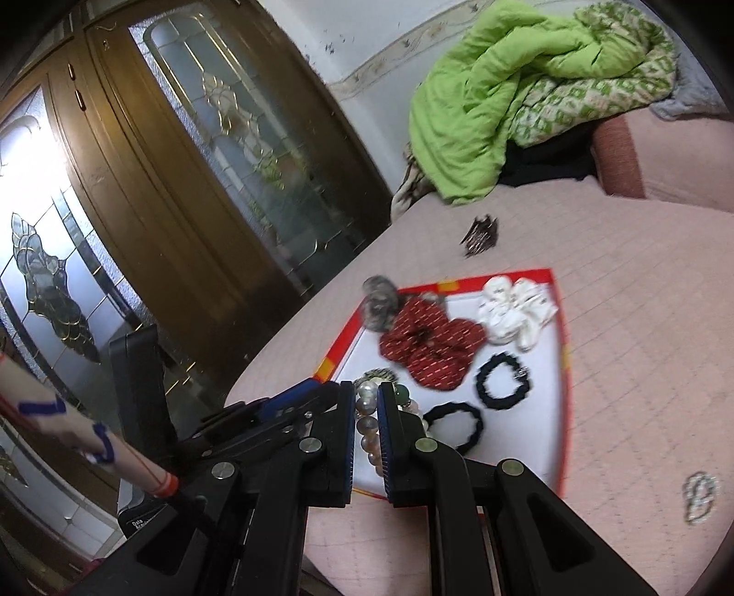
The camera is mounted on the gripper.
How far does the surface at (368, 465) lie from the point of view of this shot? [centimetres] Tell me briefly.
The distance from the camera to the surface at (368, 465) is 22.9 centimetres.
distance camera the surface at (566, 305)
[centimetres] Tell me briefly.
In this image, the depth of the surface at (566, 305) is roughly 25.6 centimetres.
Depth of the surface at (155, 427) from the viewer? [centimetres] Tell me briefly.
In camera coordinates, the surface at (155, 427) has a depth of 10.1 centimetres.
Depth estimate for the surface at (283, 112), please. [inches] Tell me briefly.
The surface at (283, 112) has a depth from the camera of 32.3 inches.
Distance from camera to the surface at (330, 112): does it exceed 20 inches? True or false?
True
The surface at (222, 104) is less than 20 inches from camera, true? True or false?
False
